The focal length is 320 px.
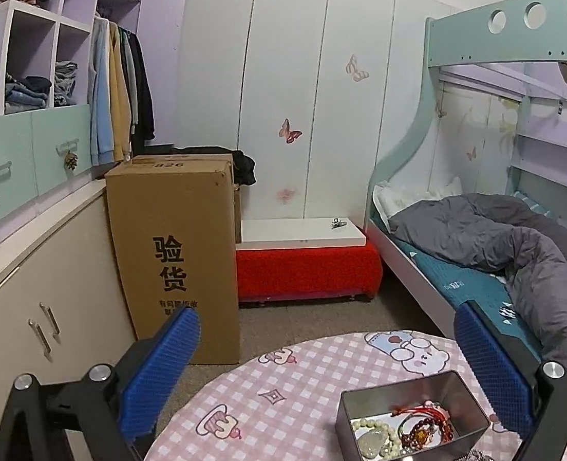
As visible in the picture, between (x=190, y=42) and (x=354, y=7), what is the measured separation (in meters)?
0.900

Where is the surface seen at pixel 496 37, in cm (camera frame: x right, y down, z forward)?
(87.7, -82.4, 93.6)

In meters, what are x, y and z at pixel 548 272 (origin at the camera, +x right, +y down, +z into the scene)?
(0.873, 0.156, 0.782)

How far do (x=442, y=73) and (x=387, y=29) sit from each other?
425 millimetres

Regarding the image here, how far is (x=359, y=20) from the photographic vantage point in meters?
1.431

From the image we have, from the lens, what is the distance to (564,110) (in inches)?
52.27

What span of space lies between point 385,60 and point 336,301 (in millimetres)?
1388

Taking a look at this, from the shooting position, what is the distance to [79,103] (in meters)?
0.926

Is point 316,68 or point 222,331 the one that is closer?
point 222,331

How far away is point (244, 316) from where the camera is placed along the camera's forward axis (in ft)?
5.213

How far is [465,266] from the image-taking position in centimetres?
121.4

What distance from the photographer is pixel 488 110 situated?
1.681 metres

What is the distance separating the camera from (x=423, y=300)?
122.0 centimetres

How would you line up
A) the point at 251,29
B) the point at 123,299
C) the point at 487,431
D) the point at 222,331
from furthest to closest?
the point at 251,29 → the point at 222,331 → the point at 123,299 → the point at 487,431

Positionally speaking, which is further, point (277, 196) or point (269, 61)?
point (277, 196)

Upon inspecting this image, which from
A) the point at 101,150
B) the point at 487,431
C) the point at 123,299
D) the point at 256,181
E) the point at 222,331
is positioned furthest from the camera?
the point at 256,181

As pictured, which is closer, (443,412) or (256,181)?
(443,412)

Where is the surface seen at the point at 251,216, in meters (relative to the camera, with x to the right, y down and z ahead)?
(-0.183, -0.081, 1.805)

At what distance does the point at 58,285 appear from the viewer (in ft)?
2.219

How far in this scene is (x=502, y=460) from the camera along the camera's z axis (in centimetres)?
22.7

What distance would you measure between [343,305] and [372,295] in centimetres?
17.4

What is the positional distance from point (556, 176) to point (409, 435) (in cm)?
201.5

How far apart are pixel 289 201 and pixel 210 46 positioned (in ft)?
3.177
